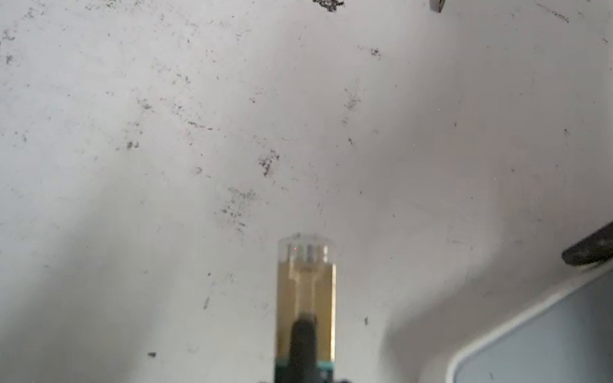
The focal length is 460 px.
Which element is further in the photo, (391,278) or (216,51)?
(216,51)

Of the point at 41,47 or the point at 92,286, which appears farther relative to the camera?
the point at 41,47

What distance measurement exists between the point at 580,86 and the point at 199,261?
0.225 metres

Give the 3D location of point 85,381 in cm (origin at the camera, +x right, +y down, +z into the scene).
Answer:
(-7.1, 5.6, 15.3)

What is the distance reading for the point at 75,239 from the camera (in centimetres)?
16.8

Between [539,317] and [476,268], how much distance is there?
0.104ft

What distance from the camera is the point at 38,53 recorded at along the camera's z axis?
0.191m

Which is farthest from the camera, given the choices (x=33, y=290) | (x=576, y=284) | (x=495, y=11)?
(x=495, y=11)

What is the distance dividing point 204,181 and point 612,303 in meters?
0.164

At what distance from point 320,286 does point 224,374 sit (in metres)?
0.086

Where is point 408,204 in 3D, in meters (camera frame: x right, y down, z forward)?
(0.045, 0.004, 0.203)

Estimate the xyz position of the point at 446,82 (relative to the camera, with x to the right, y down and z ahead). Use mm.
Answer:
(72, -54, 235)

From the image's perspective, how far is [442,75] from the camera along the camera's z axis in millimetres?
236

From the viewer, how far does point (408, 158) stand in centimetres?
21.2

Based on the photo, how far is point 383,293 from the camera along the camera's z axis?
0.185m

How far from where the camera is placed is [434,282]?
19.2 centimetres

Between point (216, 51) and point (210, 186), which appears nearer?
point (210, 186)

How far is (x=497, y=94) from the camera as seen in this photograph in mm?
239

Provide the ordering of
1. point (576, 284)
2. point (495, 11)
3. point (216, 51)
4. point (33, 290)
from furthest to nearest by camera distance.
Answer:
point (495, 11) > point (216, 51) > point (576, 284) > point (33, 290)

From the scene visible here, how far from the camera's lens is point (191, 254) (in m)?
0.175

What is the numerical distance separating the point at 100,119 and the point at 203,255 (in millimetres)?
69

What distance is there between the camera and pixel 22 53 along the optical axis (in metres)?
0.190
